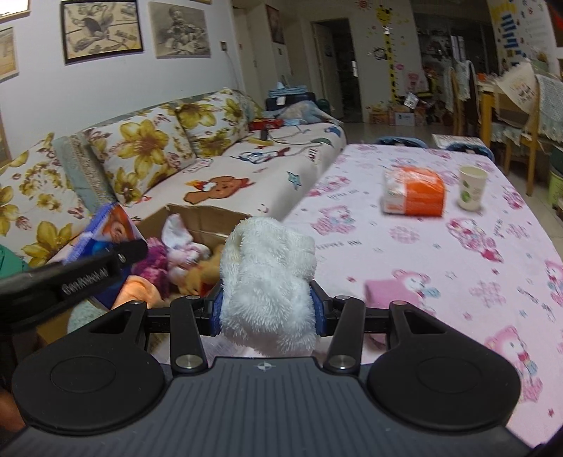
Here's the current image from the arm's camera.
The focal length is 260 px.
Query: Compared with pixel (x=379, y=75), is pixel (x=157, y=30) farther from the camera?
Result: Nope
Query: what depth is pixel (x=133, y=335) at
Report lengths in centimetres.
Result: 6.4 centimeters
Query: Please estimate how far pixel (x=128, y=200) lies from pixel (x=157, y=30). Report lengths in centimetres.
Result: 117.0 centimeters
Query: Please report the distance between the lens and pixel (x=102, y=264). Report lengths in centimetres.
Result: 12.1 centimeters
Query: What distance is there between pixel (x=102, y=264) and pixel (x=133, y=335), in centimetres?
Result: 7.6 centimeters
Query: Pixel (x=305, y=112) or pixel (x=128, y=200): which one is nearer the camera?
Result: Pixel (x=128, y=200)
